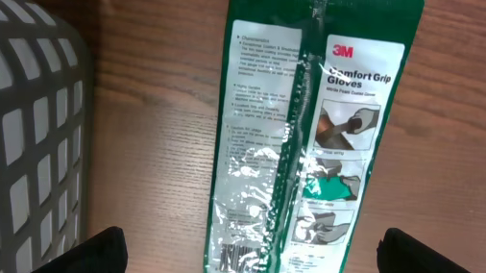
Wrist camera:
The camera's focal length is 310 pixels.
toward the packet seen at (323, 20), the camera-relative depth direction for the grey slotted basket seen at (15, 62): farther
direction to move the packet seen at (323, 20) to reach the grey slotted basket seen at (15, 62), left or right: left
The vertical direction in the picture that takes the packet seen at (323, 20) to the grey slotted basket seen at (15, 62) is down.
